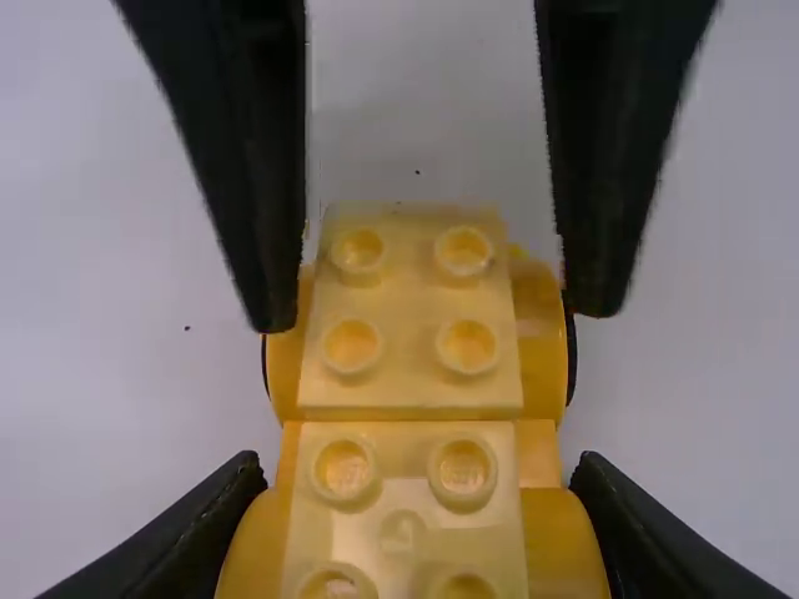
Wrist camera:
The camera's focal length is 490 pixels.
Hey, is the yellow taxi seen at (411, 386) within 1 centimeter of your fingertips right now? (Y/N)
N
